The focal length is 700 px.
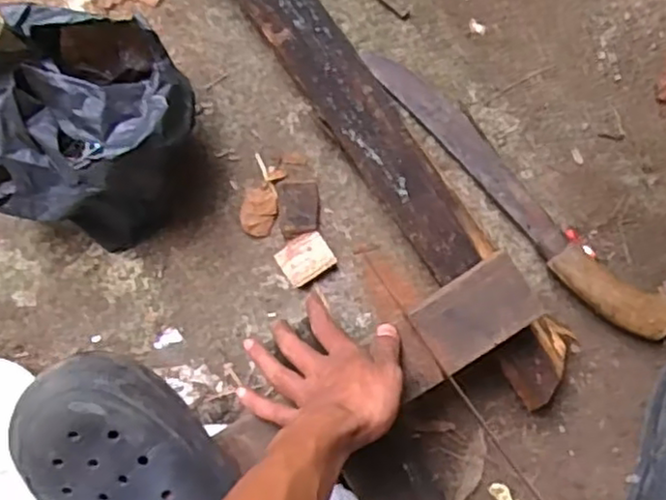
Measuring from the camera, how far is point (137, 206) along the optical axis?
2.006 ft

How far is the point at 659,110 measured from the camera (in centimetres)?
62.7

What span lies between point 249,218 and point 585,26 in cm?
35.1

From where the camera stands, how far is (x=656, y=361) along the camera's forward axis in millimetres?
613

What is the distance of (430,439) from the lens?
2.061 ft

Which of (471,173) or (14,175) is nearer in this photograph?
(14,175)

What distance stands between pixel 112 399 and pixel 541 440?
381 millimetres

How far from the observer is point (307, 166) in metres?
0.641

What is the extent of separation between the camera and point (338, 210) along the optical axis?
63.7cm

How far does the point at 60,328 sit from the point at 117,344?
55 millimetres

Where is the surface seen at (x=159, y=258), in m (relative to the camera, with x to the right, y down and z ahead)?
(-0.160, 0.008, 0.645)

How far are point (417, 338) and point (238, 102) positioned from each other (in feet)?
0.912

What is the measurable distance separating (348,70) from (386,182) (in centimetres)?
10.2

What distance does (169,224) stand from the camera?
64.9 centimetres

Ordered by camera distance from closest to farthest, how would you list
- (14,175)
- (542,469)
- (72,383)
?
(72,383)
(14,175)
(542,469)

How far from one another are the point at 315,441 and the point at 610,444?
346 millimetres

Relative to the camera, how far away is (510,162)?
63.1cm

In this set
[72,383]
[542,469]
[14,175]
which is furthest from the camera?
[542,469]

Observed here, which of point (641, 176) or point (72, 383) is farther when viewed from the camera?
point (641, 176)

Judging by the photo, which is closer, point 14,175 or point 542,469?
point 14,175

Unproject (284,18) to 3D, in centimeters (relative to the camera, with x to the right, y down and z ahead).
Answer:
(-4.2, -20.0, 60.8)

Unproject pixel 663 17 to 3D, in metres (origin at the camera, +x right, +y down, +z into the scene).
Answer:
(0.298, -0.209, 0.629)

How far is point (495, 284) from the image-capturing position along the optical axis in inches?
21.15
